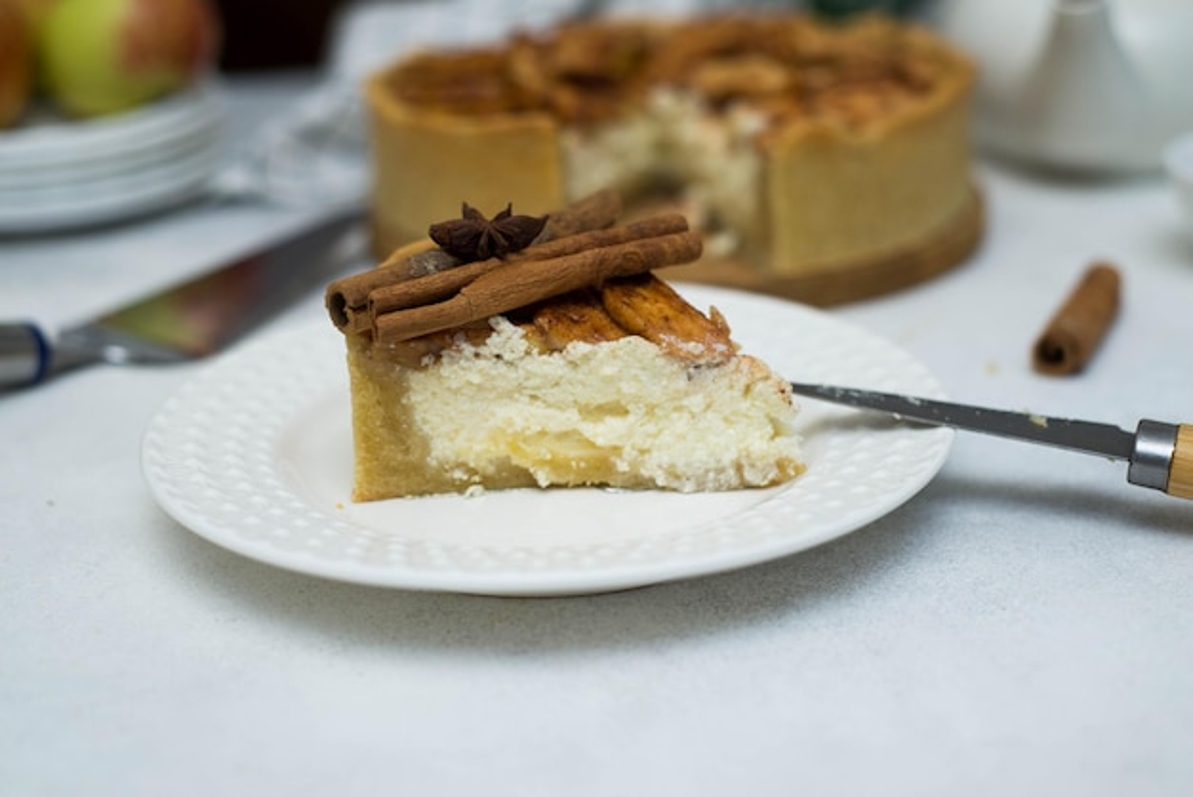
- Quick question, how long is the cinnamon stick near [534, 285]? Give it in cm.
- 8.9cm
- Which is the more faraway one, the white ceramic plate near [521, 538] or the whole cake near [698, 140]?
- the whole cake
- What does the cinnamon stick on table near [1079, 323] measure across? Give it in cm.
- 1.6cm
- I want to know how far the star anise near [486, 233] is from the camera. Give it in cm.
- 54.6cm
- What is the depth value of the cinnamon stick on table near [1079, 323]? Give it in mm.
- 633mm
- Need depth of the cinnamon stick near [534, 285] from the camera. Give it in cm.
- 53.6cm
